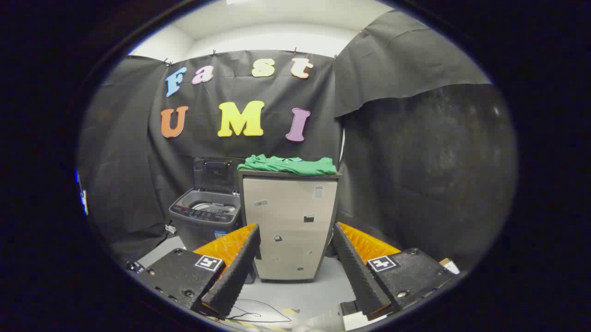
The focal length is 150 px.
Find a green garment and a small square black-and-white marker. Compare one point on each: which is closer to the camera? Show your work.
Green garment: at (274, 164), depth ≈ 57.2 cm
Small square black-and-white marker: at (382, 263), depth ≈ 6.2 cm
Depths: 6.2 < 57.2
Closer: small square black-and-white marker
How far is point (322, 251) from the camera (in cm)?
63.7
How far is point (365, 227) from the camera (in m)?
0.826
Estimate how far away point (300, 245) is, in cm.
61.2
